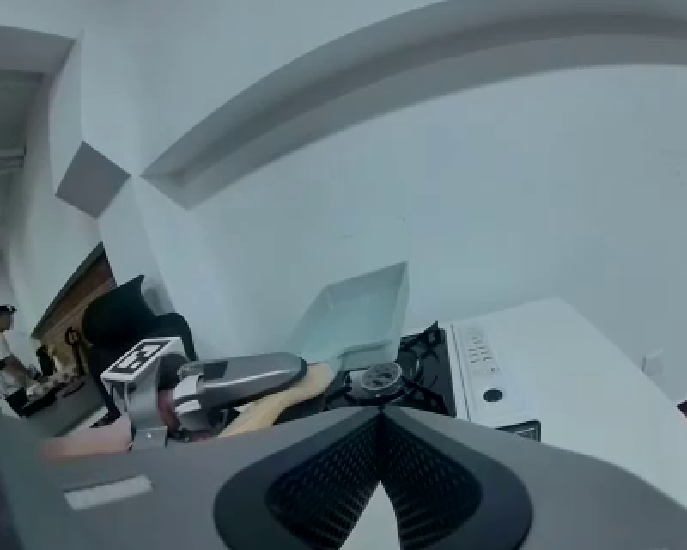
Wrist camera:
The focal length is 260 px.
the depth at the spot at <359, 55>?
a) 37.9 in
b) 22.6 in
b

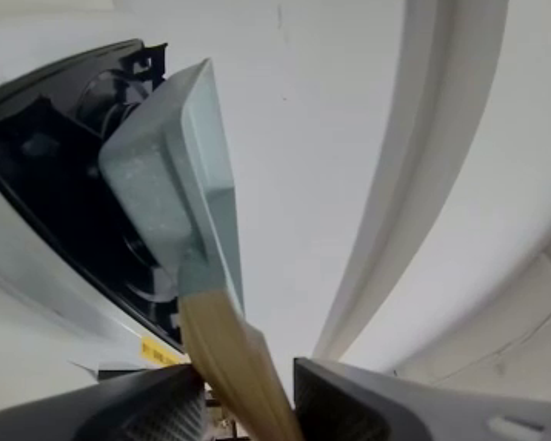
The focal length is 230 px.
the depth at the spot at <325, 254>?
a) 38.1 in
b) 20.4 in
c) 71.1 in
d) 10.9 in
a

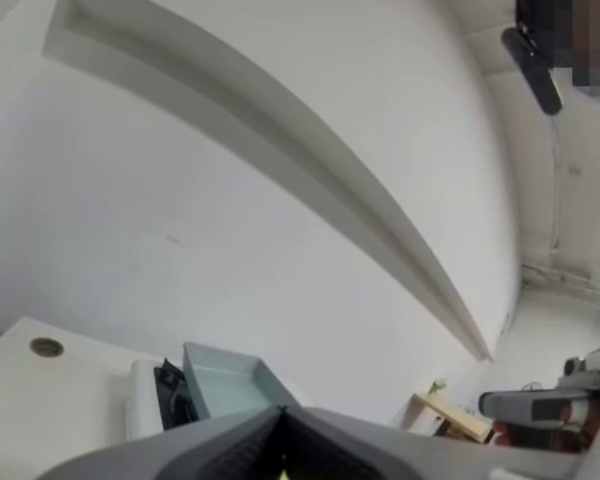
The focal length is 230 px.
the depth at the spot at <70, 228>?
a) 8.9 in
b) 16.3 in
b

